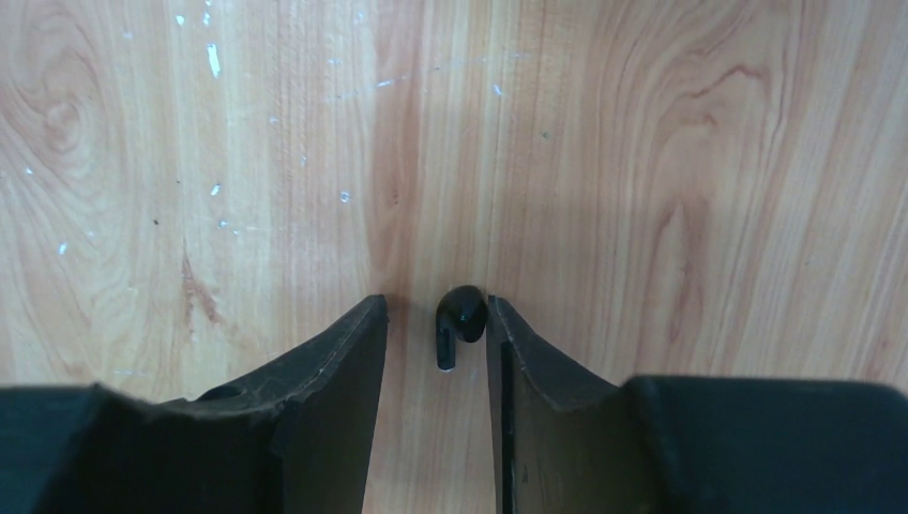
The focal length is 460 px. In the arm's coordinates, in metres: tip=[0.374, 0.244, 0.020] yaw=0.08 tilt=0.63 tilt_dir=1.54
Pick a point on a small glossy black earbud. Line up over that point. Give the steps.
Small glossy black earbud: pixel (462, 313)
Spot straight below the gripper: (430, 305)
Gap right in the image: about 0.010 m
Gap up in the image: about 0.000 m
Image right, in the arm's axes = (cos(yaw), sin(yaw)) = (cos(0.08), sin(0.08)) = (0.997, 0.080)
Image up, in the arm's axes = (-sin(yaw), cos(yaw)) = (-0.080, 0.997)
Move = gap right * image right + gap up * image up = 0.010 * (0.997, 0.080) + 0.000 * (-0.080, 0.997) = (0.010, 0.001) m
Goal = tip + move = (0.374, 0.244) + (0.010, 0.001) = (0.384, 0.245) m
Distance to move = sqrt(0.010^2 + 0.001^2) = 0.010 m
Lined up already (within 0.02 m)? 0.010 < 0.02, so yes
